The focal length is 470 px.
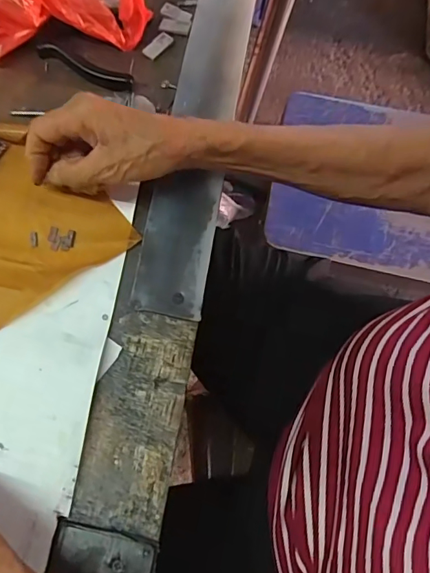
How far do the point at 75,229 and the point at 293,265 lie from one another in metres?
0.210

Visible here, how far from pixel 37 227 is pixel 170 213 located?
103 mm

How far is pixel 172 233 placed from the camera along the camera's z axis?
0.351 metres

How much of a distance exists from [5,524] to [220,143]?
0.918 feet

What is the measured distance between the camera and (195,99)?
396 mm

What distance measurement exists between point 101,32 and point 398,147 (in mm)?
265

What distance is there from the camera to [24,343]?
0.998 ft

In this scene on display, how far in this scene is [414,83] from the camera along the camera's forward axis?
4.555 ft

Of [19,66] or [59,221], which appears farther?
[19,66]

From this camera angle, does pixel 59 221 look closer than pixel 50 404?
No

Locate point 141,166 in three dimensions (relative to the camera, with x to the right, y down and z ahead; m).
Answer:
(-0.051, -0.081, 0.311)

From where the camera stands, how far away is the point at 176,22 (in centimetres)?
43.8

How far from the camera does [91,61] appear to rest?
0.411m

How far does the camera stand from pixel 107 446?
29.9cm

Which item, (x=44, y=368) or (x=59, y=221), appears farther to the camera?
(x=59, y=221)

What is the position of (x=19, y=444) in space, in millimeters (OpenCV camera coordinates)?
(-126, 100, 284)

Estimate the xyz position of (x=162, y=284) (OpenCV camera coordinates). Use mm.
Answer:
(-40, -2, 339)

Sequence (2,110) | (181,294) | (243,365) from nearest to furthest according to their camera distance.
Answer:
(181,294) < (2,110) < (243,365)

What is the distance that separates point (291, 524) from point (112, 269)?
0.213m

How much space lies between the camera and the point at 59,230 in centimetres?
34.5

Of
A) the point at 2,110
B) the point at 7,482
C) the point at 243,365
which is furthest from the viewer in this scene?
the point at 243,365

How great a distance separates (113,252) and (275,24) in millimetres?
590

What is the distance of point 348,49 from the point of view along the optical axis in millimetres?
1395
